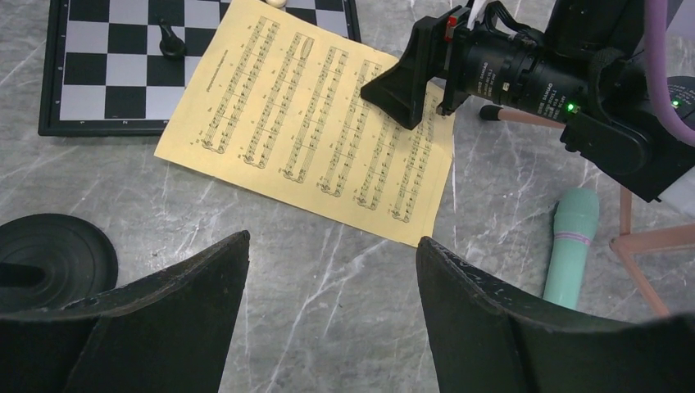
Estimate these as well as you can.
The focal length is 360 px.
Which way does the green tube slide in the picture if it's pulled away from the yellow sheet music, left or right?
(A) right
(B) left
A
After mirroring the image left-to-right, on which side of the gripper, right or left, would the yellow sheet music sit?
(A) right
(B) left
A
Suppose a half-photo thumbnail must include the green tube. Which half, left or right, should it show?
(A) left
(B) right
B
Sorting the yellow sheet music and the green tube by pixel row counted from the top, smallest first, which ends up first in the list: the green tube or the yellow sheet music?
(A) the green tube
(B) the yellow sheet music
B
